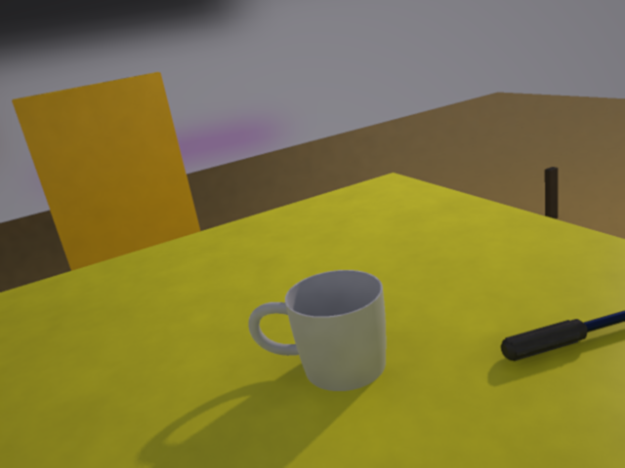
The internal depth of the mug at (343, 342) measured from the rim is 68 millimeters.
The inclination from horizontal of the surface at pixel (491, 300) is 0 deg.
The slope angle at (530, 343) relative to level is 53 deg.
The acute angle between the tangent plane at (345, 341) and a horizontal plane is 87 deg.
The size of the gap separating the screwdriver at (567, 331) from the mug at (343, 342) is 96 millimeters.
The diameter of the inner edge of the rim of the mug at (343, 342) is 80 millimeters.
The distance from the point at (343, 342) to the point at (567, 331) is 191 millimeters.
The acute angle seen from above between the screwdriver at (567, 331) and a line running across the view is 14 deg.
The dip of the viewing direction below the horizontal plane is 21 deg.
